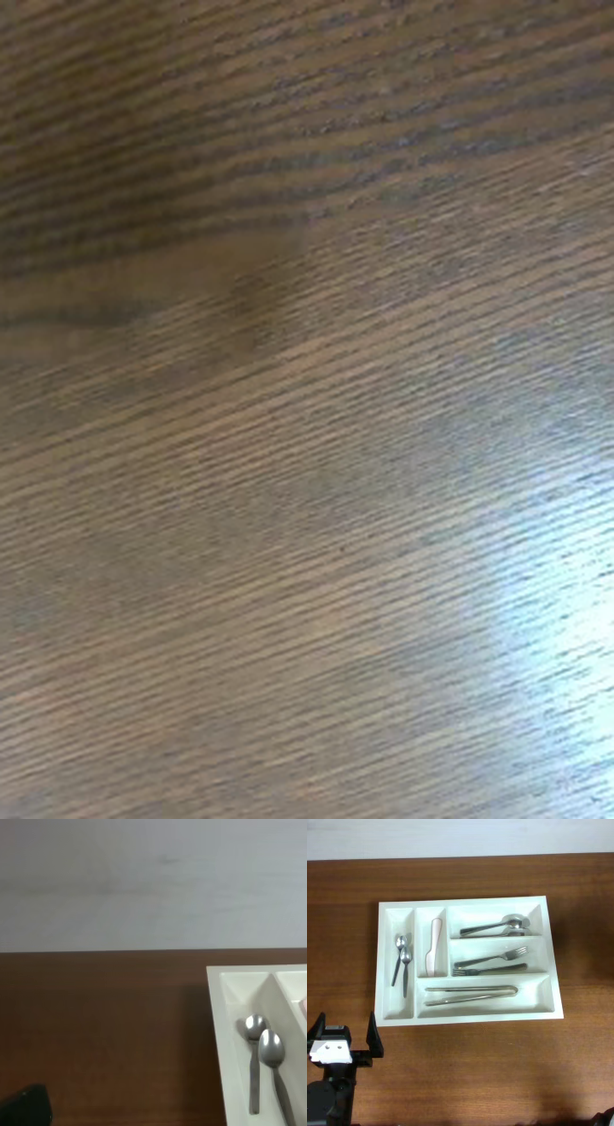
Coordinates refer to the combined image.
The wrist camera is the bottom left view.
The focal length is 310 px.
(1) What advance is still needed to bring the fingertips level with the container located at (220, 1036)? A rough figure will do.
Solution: 19 cm
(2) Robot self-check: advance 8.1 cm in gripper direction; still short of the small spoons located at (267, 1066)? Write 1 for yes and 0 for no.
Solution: 1
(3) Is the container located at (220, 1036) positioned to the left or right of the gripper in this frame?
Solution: Right
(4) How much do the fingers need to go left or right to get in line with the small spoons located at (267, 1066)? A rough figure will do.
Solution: Right 8 cm
